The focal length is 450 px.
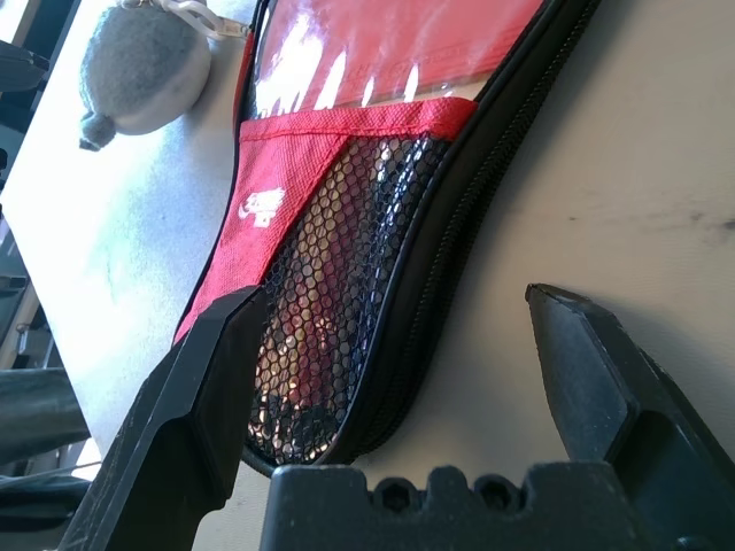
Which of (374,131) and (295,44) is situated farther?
(295,44)

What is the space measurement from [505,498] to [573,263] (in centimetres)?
7.7

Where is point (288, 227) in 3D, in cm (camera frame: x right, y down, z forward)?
(-2.6, -1.7, 16.6)

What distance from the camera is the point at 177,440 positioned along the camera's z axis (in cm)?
7.6

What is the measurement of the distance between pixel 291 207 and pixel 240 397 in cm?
8.6

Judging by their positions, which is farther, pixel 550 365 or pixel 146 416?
pixel 550 365

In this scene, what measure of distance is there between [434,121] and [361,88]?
0.165 feet

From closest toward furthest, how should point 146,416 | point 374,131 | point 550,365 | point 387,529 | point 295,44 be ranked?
point 387,529
point 146,416
point 550,365
point 374,131
point 295,44

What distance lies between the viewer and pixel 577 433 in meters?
0.092

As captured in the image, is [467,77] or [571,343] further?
[467,77]

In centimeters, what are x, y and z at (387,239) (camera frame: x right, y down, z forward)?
(0.8, -1.0, 13.3)

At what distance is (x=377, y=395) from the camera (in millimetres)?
130

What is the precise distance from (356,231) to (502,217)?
0.045 metres

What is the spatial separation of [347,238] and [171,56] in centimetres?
20.1

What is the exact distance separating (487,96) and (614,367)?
0.265ft

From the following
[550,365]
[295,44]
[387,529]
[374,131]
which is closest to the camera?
[387,529]

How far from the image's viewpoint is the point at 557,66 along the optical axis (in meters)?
0.129

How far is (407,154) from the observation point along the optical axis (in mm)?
136

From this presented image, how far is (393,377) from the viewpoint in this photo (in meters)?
0.131

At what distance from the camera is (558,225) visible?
0.124 metres

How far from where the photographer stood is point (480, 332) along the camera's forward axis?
131mm

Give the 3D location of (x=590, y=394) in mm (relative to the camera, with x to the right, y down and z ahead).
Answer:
(45, 23, 87)

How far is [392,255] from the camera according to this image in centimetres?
13.0
